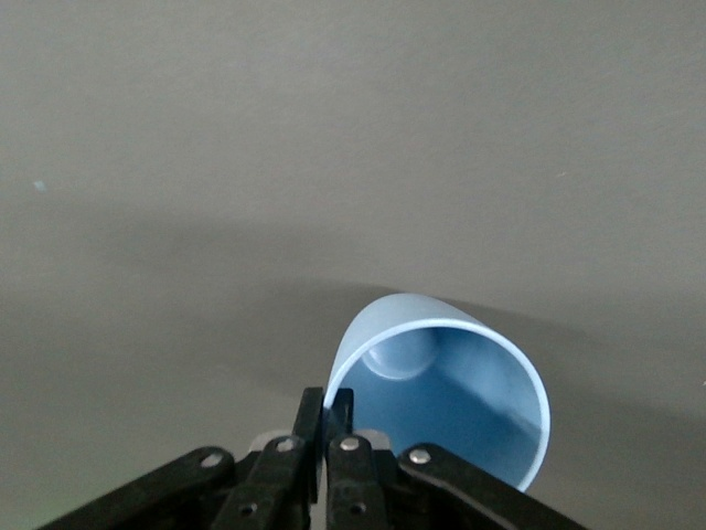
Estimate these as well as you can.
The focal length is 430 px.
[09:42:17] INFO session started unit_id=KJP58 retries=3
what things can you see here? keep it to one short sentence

a light-blue cup, a black gripper and a plain grey surface.

Compared with pixel (489, 394), is pixel (392, 25) closer to the camera?

No.

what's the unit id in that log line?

the unit id is KJP58.

depth of pixel (265, 248)
Answer in a sentence.

The photo places pixel (265, 248) at a depth of 0.263 metres.

the depth at the light-blue cup seen at (447, 381)? Answer in a sentence.

The distance from the camera to the light-blue cup seen at (447, 381) is 0.227 metres.

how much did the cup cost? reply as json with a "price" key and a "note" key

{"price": null, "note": "can't tell the price from a photo"}

How far back from the lens is pixel (627, 313)? Answer in a sentence.

The distance from the camera to pixel (627, 313) is 0.224 metres.

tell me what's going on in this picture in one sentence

a black robot-style gripper has its fingers at the rim of a light-blue cup, above a plain grey surface with soft shadows.

